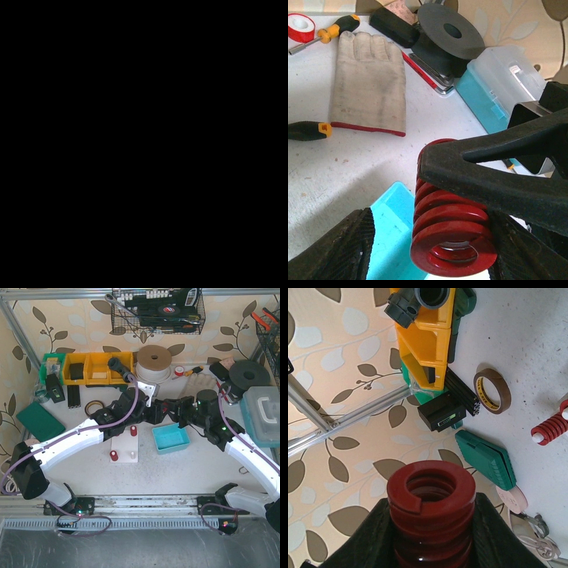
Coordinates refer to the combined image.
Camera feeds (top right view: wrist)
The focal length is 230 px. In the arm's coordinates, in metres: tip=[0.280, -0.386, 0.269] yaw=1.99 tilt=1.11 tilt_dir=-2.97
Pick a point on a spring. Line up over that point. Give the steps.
Spring: at (452, 233)
Spot straight below the gripper: (431, 222)
Gap right in the image: about 0.003 m
Gap up in the image: about -0.007 m
Image right, in the arm's axes = (cos(yaw), sin(yaw)) = (cos(1.99), sin(1.99)) = (-0.407, 0.913)
Image up, in the arm's axes = (-sin(yaw), cos(yaw)) = (-0.913, -0.407)
Move = gap right * image right + gap up * image up = 0.003 * (-0.407, 0.913) + (-0.007) * (-0.913, -0.407) = (0.005, 0.006) m
New position = tip + move = (0.280, -0.386) + (0.005, 0.006) = (0.285, -0.380) m
Length of the move = sqrt(0.005^2 + 0.006^2) = 0.008 m
Lined up before moving (within 0.02 m)? 0.008 < 0.02, so yes
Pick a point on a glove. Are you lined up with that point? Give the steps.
Glove: at (368, 76)
Spot straight below the gripper: (431, 222)
Gap right in the image: about -0.024 m
Gap up in the image: about 0.326 m
Image right, in the arm's axes = (cos(yaw), sin(yaw)) = (cos(1.99), sin(1.99)) = (-0.407, 0.913)
Image up, in the arm's axes = (-sin(yaw), cos(yaw)) = (-0.913, -0.407)
Move = gap right * image right + gap up * image up = -0.024 * (-0.407, 0.913) + 0.326 * (-0.913, -0.407) = (-0.288, -0.155) m
New position = tip + move = (0.280, -0.386) + (-0.288, -0.155) = (-0.008, -0.541) m
Length of the move = sqrt((-0.288)^2 + (-0.155)^2) = 0.327 m
Lined up (within 0.02 m)? 0.327 >= 0.02, so no
